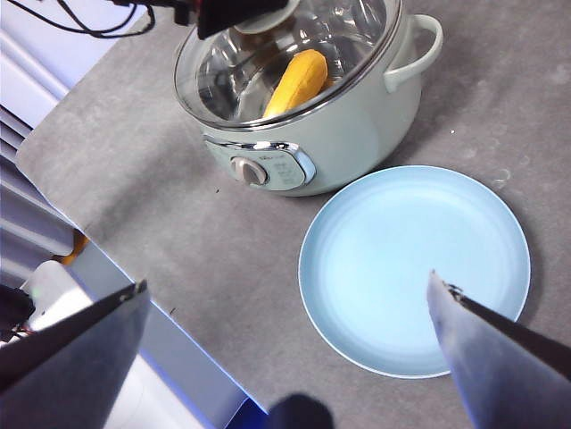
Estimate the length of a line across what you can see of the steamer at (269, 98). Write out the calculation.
True size ≈ 24.7 cm
Opposite edges: (177, 98), (419, 98)
Size in pixels = 419 − 177 = 242 px
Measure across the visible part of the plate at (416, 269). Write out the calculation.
True size ≈ 20.0 cm
Opposite edges: (322, 336), (500, 199)
Size in pixels = √((500 − 322)² + (336 − 199)²) = 225 px
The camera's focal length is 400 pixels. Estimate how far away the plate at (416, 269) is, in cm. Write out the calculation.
Distance from the camera = focal length × true size / size in pixels = 400 × 20.0 / 225 = 35.6 cm
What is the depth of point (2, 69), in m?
1.169
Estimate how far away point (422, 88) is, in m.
0.480
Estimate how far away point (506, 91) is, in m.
0.436
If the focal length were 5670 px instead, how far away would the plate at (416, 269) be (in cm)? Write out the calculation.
Distance from the camera = focal length × true size / size in pixels = 5670 × 20.0 / 225 = 504.0 cm
